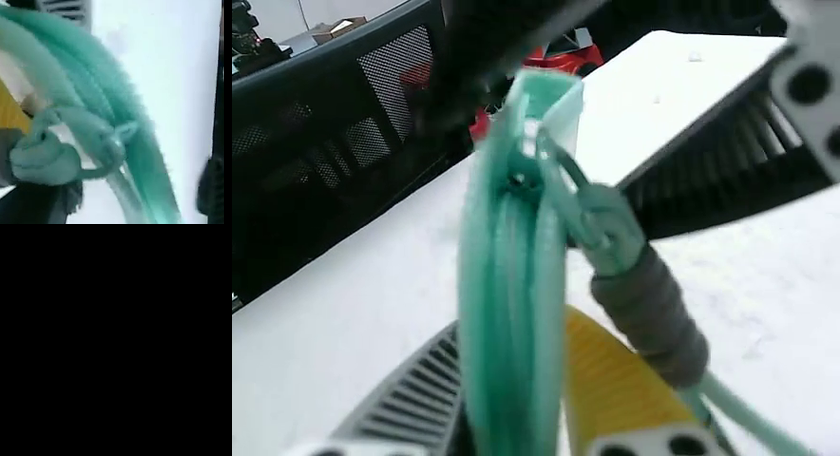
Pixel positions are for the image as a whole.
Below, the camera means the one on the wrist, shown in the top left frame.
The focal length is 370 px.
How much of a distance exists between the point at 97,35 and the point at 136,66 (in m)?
0.07

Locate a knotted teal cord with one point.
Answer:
[57,148]

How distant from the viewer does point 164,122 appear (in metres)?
0.49

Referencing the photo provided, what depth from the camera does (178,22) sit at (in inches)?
20.57

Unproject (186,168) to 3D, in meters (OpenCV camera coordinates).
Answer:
(0.105, 0.080, 0.530)

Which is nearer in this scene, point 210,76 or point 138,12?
point 138,12

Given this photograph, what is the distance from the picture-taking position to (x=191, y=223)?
21.08 inches

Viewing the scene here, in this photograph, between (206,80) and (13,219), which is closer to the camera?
(13,219)

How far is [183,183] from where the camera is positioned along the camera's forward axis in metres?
0.52

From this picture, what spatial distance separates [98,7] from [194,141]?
0.811 ft

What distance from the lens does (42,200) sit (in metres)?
0.11

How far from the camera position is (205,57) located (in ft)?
1.87

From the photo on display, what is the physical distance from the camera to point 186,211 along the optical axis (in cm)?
52.8

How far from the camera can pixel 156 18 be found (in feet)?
1.60

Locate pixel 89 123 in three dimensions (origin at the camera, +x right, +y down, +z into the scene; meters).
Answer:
(-0.007, 0.003, 0.112)

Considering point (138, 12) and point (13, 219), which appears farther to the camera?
point (138, 12)

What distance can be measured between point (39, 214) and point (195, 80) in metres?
0.48

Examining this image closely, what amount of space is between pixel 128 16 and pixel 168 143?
0.17m
